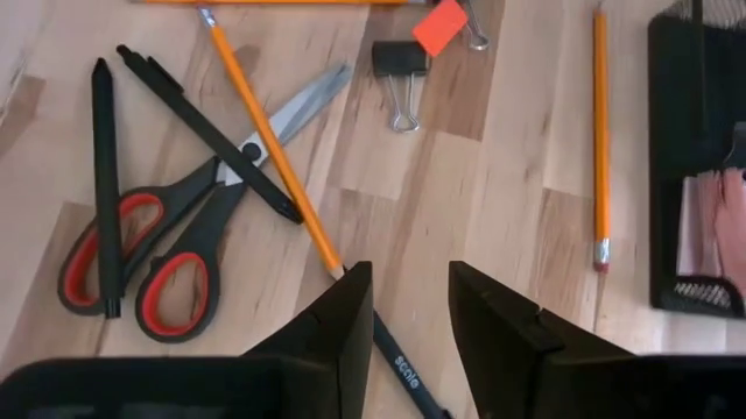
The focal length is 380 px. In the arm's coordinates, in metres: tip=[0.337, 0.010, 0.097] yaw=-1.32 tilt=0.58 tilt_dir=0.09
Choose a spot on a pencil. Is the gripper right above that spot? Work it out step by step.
Pencil: at (602, 255)
Where the gripper would land: (378, 282)
Offset right in the picture ≈ 0.138 m
Offset up in the picture ≈ 0.017 m
Picture right, in the arm's axes = (cos(yaw), sin(yaw)) = (cos(-1.32), sin(-1.32)) = (0.248, -0.969)
Picture up, in the arm's axes = (-sin(yaw), cos(yaw)) = (0.969, 0.248)
Move = offset right · picture right + offset up · picture up = 0.138 · (0.248, -0.969) + 0.017 · (0.969, 0.248) = (0.051, -0.130) m
Goal = tip + move = (0.337, 0.010) + (0.051, -0.130) = (0.388, -0.120) m
Distance to move = √(0.051² + (-0.130)²) = 0.140 m
Lined up (within 0.02 m)? 0.140 ≥ 0.02, so no
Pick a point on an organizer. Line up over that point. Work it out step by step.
Organizer: at (695, 30)
Where the gripper would land: (378, 282)
Offset right in the picture ≈ 0.211 m
Offset up in the picture ≈ 0.168 m
Picture right, in the arm's axes = (cos(yaw), sin(yaw)) = (cos(-1.32), sin(-1.32)) = (0.248, -0.969)
Picture up, in the arm's axes = (-sin(yaw), cos(yaw)) = (0.969, 0.248)
Move = offset right · picture right + offset up · picture up = 0.211 · (0.248, -0.969) + 0.168 · (0.969, 0.248) = (0.215, -0.163) m
Goal = tip + move = (0.337, 0.010) + (0.215, -0.163) = (0.552, -0.153) m
Distance to move = √(0.215² + (-0.163)²) = 0.270 m
Lined up before the move (within 0.02 m)? 0.270 ≥ 0.02, so no
